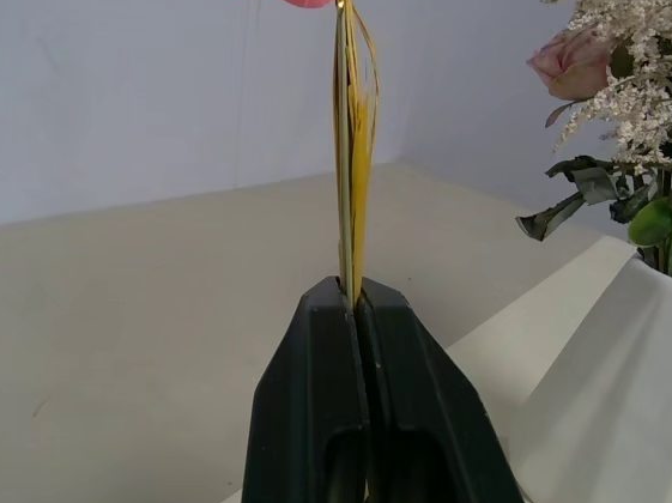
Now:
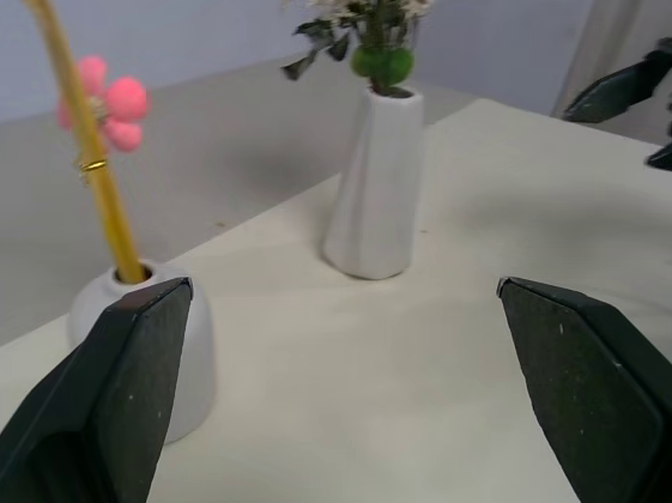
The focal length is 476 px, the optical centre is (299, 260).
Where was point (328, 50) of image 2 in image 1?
[609, 206]
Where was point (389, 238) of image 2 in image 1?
[636, 479]
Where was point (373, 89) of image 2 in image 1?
[649, 263]
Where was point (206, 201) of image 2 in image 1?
hidden
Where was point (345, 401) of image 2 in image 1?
out of view
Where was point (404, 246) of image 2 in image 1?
[649, 488]
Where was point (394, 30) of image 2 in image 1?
out of view
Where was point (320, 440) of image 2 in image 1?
out of view
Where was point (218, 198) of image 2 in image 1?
hidden
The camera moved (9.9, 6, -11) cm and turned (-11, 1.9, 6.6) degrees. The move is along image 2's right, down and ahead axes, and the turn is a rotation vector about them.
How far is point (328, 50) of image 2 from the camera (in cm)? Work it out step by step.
In image 1: (609, 206)
Lens distortion: small
With the camera's turn undone = (609, 206) rotated by (11, -1.9, -6.6) degrees = (588, 76)
Disparity in x = 588 - 328 = 260 px
Pixels from centre = 588 - 299 = 289 px
Depth = (focal length * move right - pixels from centre * move ahead) / disparity = (476 * 9.9 - 289 * (-11)) / 260 = (4712.4 - (-3179)) / 260 = 7891.4 / 260 = 30.4 cm
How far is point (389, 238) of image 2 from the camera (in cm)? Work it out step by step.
In image 1: (636, 479)
Lens distortion: small
With the camera's turn undone = (636, 479) rotated by (11, -1.9, -6.6) degrees = (611, 338)
Disparity in x = 611 - 389 = 222 px
Pixels from centre = 611 - 299 = 312 px
Depth = (focal length * move right - pixels from centre * move ahead) / disparity = (476 * 9.9 - 312 * (-11)) / 222 = (4712.4 - (-3432)) / 222 = 8144.4 / 222 = 36.7 cm
